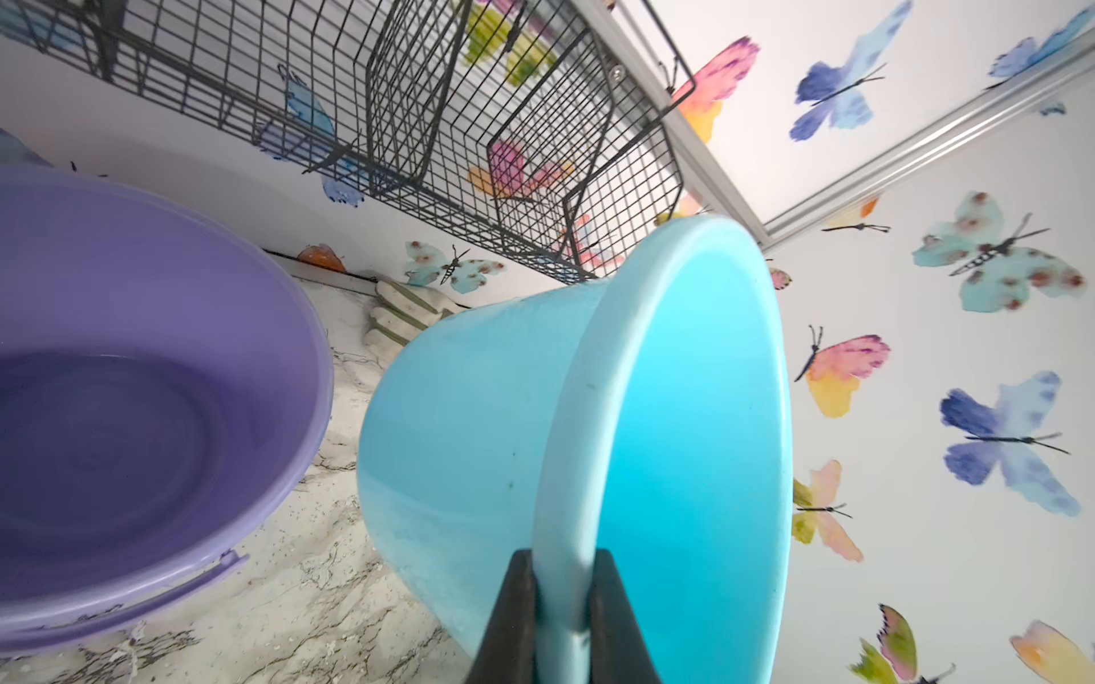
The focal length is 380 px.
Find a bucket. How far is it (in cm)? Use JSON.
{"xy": [169, 374], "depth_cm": 33.0}
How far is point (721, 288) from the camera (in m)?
0.149
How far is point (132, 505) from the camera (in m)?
0.291
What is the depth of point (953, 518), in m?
0.467
